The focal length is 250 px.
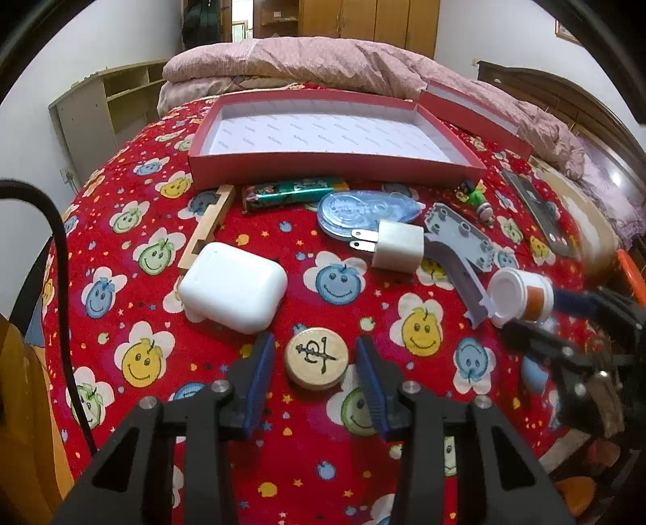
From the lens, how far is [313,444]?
0.319 feet

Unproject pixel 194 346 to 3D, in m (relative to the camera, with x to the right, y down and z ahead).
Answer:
(-0.064, 0.038, 0.120)

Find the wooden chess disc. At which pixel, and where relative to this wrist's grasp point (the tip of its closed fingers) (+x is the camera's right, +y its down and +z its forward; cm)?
[316, 356], offset (0.2, 0.3, -1.9)

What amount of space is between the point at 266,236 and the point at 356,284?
67mm

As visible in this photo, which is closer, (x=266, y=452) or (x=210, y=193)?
(x=266, y=452)

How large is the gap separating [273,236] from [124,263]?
111 millimetres

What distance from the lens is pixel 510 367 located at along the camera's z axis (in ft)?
0.39

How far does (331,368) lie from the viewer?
10.8cm

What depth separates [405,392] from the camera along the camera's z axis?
72 millimetres

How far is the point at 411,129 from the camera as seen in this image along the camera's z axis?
284 mm

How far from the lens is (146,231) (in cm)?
15.7

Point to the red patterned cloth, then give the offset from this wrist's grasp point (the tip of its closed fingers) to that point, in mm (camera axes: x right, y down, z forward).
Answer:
[286,444], offset (-12, 44, -34)

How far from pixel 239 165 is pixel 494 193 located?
27.6cm

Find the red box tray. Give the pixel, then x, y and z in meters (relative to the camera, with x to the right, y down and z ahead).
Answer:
(323,164), at (0.009, -0.085, 0.174)

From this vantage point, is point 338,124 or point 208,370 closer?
point 208,370

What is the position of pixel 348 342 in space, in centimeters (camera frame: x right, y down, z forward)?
(1.9, 3.5, 12.6)

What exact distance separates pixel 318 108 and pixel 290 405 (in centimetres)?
33.3

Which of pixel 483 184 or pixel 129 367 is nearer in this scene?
pixel 129 367

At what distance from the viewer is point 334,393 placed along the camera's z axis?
112 mm

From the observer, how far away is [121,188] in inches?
7.18
